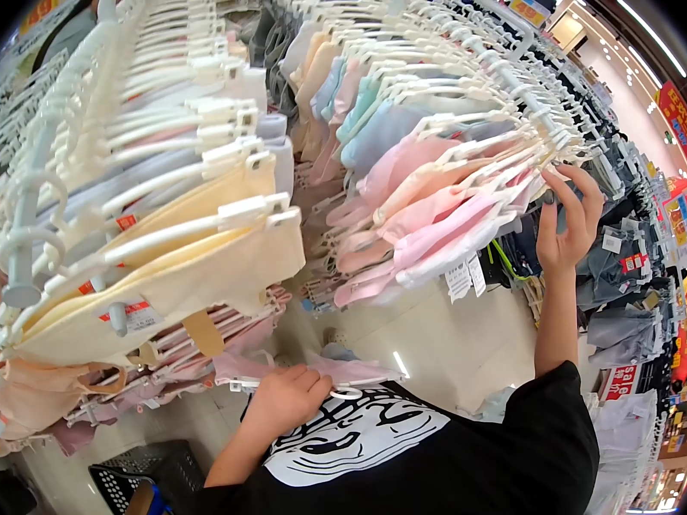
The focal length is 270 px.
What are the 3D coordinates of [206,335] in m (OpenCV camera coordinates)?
(-0.141, 0.079, 0.239)

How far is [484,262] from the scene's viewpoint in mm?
1306

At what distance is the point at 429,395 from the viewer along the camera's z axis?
1.51 m

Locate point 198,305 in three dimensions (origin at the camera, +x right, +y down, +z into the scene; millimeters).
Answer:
(-139, 44, 224)

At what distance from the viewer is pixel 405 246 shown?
0.21 m

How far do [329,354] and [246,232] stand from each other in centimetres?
74.6

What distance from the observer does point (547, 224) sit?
0.630 feet

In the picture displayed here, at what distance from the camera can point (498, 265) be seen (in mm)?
1241

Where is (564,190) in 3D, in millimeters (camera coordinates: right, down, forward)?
(186, -61, 161)

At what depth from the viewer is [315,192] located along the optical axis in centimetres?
58.5

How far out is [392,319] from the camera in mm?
1443

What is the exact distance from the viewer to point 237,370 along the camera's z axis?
314mm

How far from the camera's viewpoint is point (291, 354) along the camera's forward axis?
3.899ft

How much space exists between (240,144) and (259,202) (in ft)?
0.14
